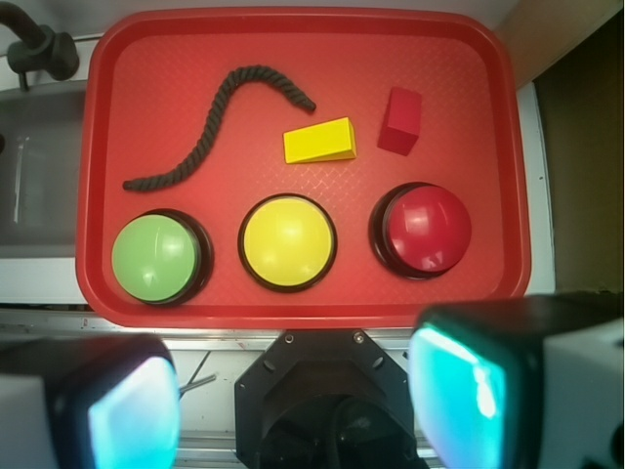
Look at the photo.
Q: Estimate the camera's range to the red wedge block. Answer in centimetres.
A: Around 29.1 cm.
Q: Can you tell how far the yellow button located at (288,240) is from the camera, in centimetres?
A: Around 26.3 cm.
Q: Jaw opening for the red button located at (426,228), in centimetres?
A: Around 7.3 cm.
Q: Which of the two, the red tray or the red button located at (426,228), is further from the camera?
A: The red tray.
Q: Would a ruler show the yellow button located at (288,240) as wider than 20 cm?
A: No.
